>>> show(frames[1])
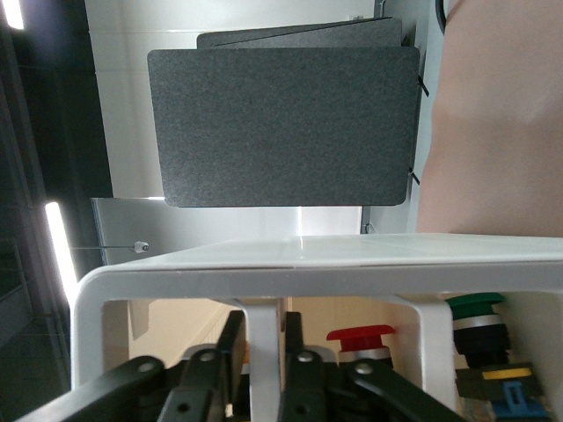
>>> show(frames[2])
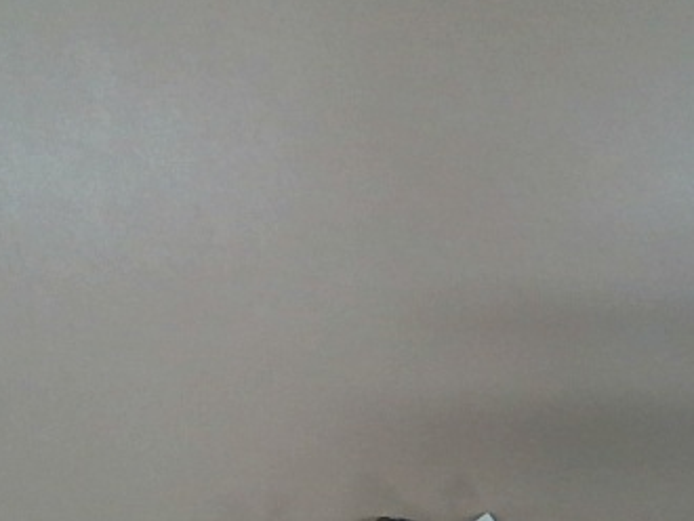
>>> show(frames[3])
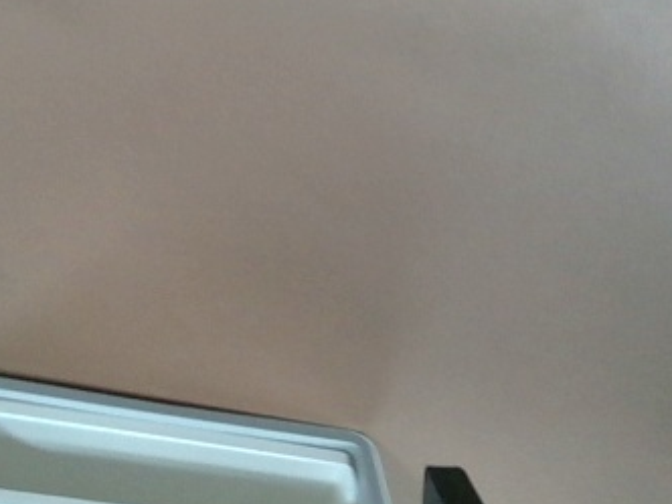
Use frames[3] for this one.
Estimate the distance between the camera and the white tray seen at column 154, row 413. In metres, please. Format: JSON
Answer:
{"answer_m": 0.497}
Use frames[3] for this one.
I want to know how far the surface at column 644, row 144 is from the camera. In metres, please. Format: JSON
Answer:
{"answer_m": 0.444}
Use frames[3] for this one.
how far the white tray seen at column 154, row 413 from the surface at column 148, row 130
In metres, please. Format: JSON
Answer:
{"answer_m": 0.192}
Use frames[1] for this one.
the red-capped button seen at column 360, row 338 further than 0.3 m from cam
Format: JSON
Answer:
{"answer": false}
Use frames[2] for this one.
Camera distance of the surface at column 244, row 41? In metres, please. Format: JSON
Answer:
{"answer_m": 0.594}
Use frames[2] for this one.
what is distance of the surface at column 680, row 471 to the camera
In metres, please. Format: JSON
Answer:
{"answer_m": 0.614}
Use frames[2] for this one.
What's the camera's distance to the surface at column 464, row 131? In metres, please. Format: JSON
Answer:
{"answer_m": 0.599}
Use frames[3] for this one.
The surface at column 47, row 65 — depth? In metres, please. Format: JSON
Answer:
{"answer_m": 0.379}
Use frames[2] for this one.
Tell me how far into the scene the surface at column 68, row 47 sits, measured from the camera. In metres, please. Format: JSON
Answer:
{"answer_m": 0.591}
